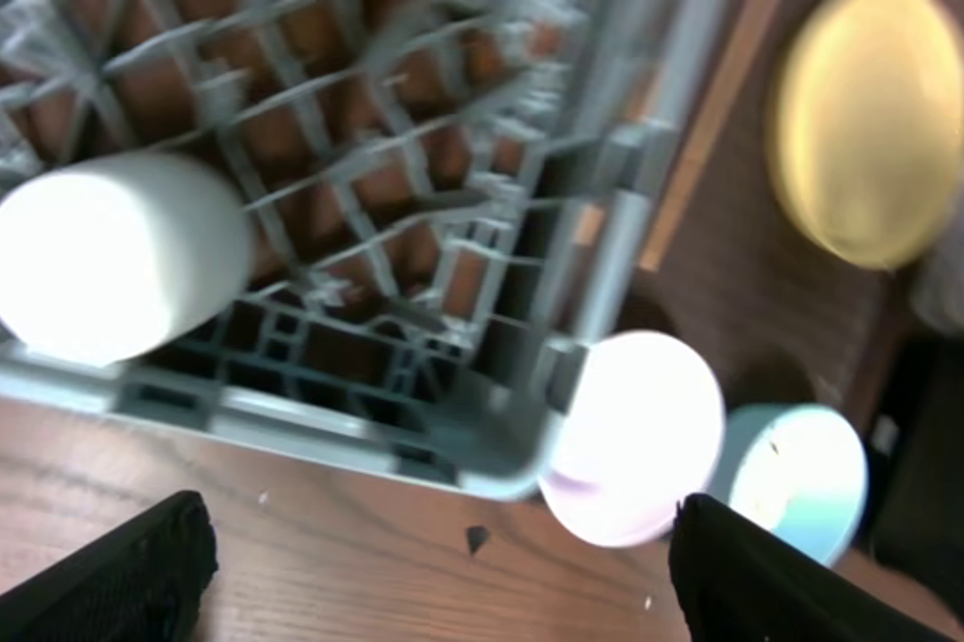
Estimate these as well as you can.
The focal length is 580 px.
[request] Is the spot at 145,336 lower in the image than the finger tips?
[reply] No.
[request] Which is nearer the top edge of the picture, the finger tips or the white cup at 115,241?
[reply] The white cup at 115,241 is nearer the top of the picture than the finger tips.
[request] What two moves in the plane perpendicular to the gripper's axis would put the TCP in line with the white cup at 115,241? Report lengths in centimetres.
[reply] Go 9.1 cm left and 2.0 cm up.
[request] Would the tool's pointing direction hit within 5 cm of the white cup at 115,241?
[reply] No
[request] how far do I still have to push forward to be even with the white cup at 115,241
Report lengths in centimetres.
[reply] 8.7 cm or so.
